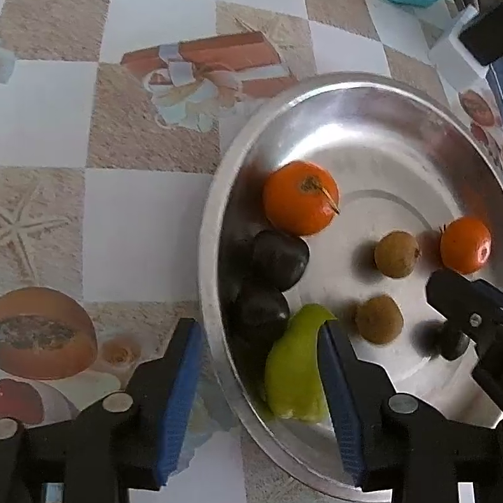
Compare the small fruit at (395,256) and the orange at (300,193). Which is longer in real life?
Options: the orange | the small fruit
the orange
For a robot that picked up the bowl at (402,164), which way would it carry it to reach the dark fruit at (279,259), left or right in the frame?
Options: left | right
left
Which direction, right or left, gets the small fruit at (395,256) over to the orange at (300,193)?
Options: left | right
left
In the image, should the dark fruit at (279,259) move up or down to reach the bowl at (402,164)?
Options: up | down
up
